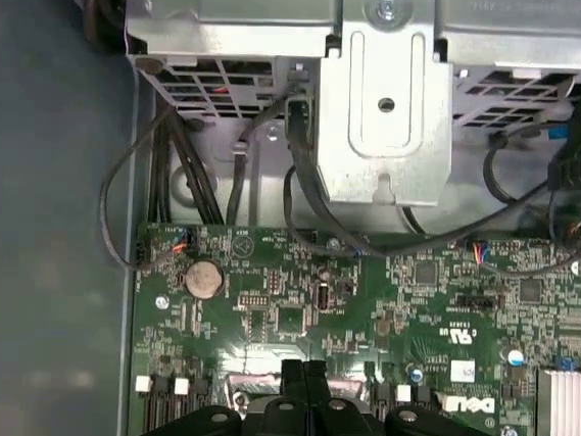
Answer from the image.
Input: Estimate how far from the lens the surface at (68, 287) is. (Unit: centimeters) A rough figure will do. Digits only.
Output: 16
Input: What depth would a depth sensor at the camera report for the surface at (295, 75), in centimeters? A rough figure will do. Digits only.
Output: 16
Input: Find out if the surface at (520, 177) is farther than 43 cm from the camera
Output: No.
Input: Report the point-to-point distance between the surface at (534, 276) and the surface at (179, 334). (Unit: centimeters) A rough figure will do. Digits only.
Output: 20
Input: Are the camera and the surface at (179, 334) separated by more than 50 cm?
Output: No.
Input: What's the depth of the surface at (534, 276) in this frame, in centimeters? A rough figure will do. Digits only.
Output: 23
